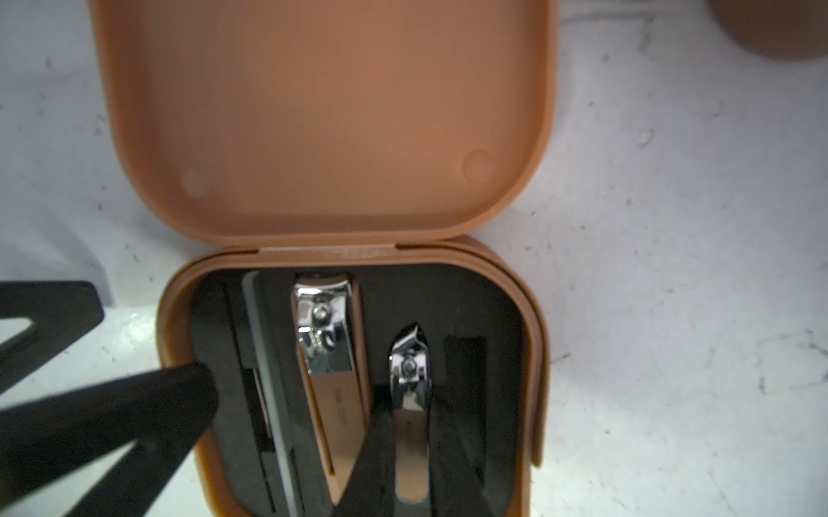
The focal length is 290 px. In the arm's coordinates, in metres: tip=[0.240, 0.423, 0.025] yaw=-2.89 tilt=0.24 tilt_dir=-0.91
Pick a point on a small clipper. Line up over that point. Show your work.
Small clipper: at (407, 370)
Where the gripper would land: (413, 396)
Error right in the picture: about -0.001 m
Error up in the picture: about 0.021 m
Picture right, in the arm's axes = (cos(yaw), sin(yaw)) = (cos(-2.89), sin(-2.89)) = (-0.969, -0.249)
Picture up, in the arm's axes = (-sin(yaw), cos(yaw)) = (0.249, -0.969)
Move = error right * picture right + error up * picture up = -0.001 * (-0.969, -0.249) + 0.021 * (0.249, -0.969) = (0.006, -0.020) m
Target = tip + move = (0.240, 0.423) + (0.006, -0.020) = (0.246, 0.403) m
Length of the move = sqrt(0.006^2 + (-0.020)^2) = 0.021 m
Lined up already (within 0.02 m)? 0.021 >= 0.02, so no
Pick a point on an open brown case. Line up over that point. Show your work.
Open brown case: at (323, 111)
Where the gripper would land: (413, 396)
Error right in the picture: about -0.023 m
Error up in the picture: about 0.086 m
Picture right, in the arm's axes = (cos(yaw), sin(yaw)) = (cos(-2.89), sin(-2.89)) = (-0.969, -0.249)
Picture up, in the arm's axes = (-sin(yaw), cos(yaw)) = (0.249, -0.969)
Move = error right * picture right + error up * picture up = -0.023 * (-0.969, -0.249) + 0.086 * (0.249, -0.969) = (0.044, -0.078) m
Target = tip + move = (0.240, 0.423) + (0.044, -0.078) = (0.284, 0.345) m
Length of the move = sqrt(0.044^2 + (-0.078)^2) = 0.090 m
Lined up already (within 0.02 m)? 0.090 >= 0.02, so no
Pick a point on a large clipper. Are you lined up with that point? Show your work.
Large clipper: at (330, 358)
Where the gripper would land: (413, 396)
Error right in the picture: about -0.021 m
Error up in the picture: about 0.025 m
Picture right, in the arm's axes = (cos(yaw), sin(yaw)) = (cos(-2.89), sin(-2.89)) = (-0.969, -0.249)
Picture up, in the arm's axes = (-sin(yaw), cos(yaw)) = (0.249, -0.969)
Move = error right * picture right + error up * picture up = -0.021 * (-0.969, -0.249) + 0.025 * (0.249, -0.969) = (0.027, -0.019) m
Target = tip + move = (0.240, 0.423) + (0.027, -0.019) = (0.267, 0.404) m
Length of the move = sqrt(0.027^2 + (-0.019)^2) = 0.033 m
Lined up (within 0.02 m)? 0.033 >= 0.02, so no
